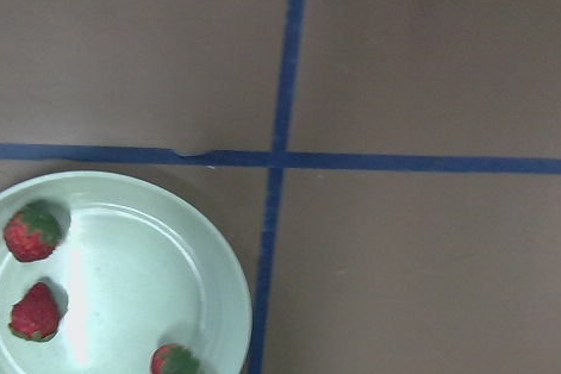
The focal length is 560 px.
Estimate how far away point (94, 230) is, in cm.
34.2
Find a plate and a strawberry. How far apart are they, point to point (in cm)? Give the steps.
Plate: at (143, 275), depth ≈ 35.4 cm
Strawberry: at (173, 362), depth ≈ 35.1 cm
Offset across the image ≈ 5.8 cm
Depth offset = 35.4 − 35.1 = 0.3 cm
Distance = √(offset across the image² + depth offset²) = √(5.8² + 0.3²) = 5.8 cm
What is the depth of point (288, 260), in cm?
36.1
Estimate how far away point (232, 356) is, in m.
0.363
